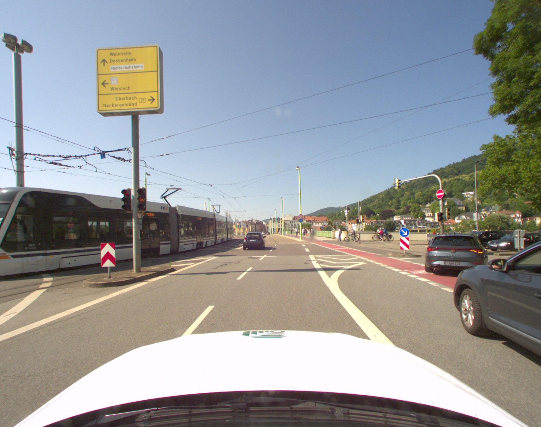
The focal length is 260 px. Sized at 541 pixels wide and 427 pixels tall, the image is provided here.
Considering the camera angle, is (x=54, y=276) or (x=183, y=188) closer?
(x=54, y=276)

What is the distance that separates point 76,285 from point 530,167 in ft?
144

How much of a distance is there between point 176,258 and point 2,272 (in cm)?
735

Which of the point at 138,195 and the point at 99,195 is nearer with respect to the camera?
the point at 138,195

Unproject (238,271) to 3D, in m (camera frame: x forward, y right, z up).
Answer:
(9.96, -1.26, -2.21)

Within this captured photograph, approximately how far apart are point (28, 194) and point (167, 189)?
37.4 feet

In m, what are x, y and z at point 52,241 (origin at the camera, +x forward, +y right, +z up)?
(10.80, -9.30, -1.19)

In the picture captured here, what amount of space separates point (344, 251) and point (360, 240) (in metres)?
11.9

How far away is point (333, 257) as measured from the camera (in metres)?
15.1

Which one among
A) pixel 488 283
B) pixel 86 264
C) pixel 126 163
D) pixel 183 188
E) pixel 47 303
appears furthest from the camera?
pixel 183 188

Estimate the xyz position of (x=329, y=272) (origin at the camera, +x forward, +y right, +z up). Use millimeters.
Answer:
(9508, 2118, -2132)

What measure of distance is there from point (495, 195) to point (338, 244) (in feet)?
88.6

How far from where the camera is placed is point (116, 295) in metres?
6.30

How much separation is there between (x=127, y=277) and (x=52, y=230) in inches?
231

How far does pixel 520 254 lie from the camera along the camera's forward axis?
310 cm

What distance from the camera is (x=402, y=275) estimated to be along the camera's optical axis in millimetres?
8894

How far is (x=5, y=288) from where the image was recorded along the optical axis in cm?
762

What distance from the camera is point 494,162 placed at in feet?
125

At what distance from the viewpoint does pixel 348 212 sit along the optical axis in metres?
32.9

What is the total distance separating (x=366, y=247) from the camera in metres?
23.3

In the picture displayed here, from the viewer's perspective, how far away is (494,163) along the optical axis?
124 ft

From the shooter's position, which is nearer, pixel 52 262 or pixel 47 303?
pixel 47 303

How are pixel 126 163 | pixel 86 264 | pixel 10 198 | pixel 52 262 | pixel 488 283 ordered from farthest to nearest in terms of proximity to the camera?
pixel 86 264, pixel 52 262, pixel 10 198, pixel 126 163, pixel 488 283
